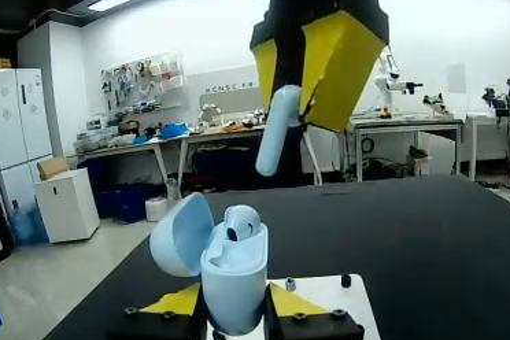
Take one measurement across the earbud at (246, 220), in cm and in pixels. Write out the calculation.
Actual size ≈ 1.4 cm
Endpoints: (224, 225), (259, 218)
Apparent size = sqrt((259 - 224)^2 + (225 - 218)^2) = 36 px
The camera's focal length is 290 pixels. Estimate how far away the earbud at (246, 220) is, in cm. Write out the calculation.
Distance = focal length * actual size / apparent size = 290 * 1.4 / 36 = 11.3 cm
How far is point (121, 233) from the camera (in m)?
2.47
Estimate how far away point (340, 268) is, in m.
0.33
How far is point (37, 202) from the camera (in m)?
2.41
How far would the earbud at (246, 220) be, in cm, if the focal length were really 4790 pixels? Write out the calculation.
Distance = focal length * actual size / apparent size = 4790 * 1.4 / 36 = 186.3 cm
